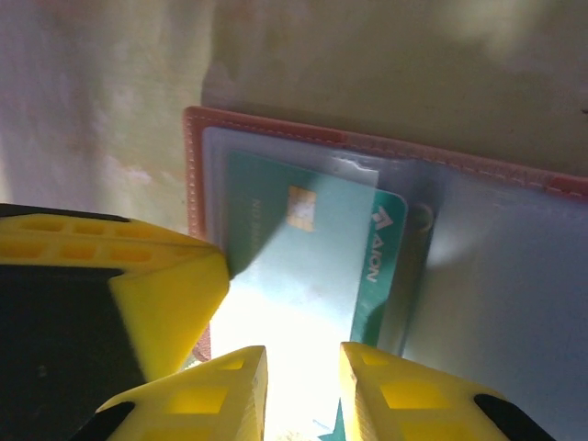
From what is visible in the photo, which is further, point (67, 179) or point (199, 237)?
point (67, 179)

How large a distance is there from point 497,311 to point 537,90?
0.150ft

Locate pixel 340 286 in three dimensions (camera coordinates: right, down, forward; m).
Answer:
(0.011, 0.017, 0.092)

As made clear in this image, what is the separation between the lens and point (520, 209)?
2.75 inches

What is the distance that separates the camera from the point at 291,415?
0.124 metres

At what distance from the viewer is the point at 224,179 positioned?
107 mm

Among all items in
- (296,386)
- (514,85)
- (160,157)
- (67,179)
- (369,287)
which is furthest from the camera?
(67,179)

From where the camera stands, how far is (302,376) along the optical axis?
112 mm

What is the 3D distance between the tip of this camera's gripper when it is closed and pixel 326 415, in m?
0.032

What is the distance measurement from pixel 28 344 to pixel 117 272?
0.022m

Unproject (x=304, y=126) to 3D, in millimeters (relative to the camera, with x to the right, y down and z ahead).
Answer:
(2, -25, 95)

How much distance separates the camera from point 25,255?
0.085m

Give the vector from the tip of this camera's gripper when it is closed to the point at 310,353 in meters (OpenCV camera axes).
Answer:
(0.002, 0.003, 0.013)

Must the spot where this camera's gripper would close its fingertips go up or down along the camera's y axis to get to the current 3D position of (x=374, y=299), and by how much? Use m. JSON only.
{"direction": "up", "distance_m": 0.017}

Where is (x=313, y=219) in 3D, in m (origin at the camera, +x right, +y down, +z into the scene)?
(0.004, 0.000, 0.091)

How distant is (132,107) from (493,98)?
0.416ft

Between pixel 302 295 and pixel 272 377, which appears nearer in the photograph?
pixel 302 295

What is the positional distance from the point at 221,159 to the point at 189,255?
3.0cm

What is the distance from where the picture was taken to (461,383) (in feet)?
0.221

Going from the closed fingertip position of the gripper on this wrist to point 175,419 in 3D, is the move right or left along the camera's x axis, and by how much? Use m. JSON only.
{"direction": "left", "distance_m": 0.022}

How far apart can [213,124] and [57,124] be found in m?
0.122

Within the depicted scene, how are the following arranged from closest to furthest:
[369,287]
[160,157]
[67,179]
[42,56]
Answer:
1. [369,287]
2. [160,157]
3. [42,56]
4. [67,179]

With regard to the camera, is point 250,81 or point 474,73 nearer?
point 474,73

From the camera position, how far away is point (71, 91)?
0.541ft

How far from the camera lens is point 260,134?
0.099m

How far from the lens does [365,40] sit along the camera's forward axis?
0.081m

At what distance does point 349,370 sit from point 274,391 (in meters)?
0.059
